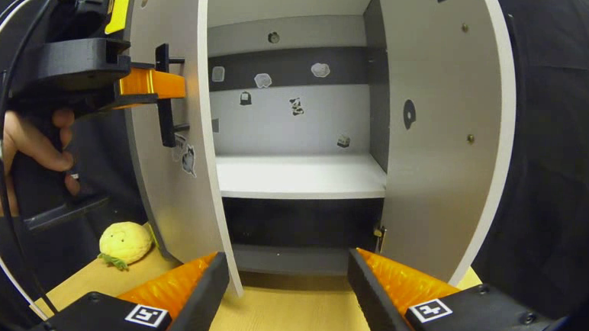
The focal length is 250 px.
Question: what depth is the yellow plush toy at
Answer in a sentence.
Answer: Looking through the camera, the yellow plush toy is about 0.568 m away.

